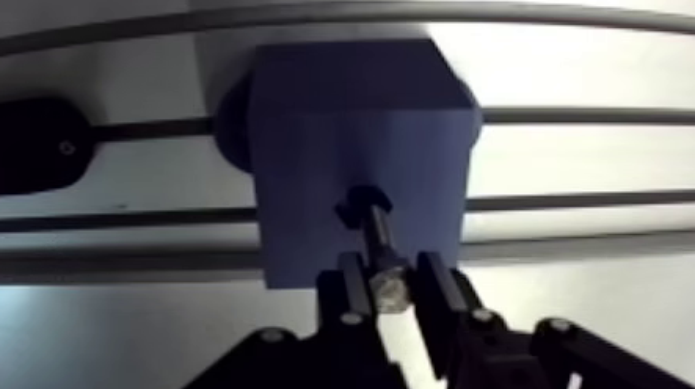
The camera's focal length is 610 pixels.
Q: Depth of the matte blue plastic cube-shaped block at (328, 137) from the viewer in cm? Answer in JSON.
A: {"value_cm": 19.5}
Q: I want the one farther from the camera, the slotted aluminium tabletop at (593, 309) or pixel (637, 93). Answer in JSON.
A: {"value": "slotted aluminium tabletop at (593, 309)"}
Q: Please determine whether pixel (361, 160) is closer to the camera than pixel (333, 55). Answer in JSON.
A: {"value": true}
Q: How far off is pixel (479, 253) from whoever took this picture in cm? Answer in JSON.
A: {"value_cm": 31.5}
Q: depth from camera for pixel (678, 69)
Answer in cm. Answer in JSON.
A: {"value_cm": 26.5}
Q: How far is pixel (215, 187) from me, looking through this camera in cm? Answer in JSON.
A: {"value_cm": 28.6}
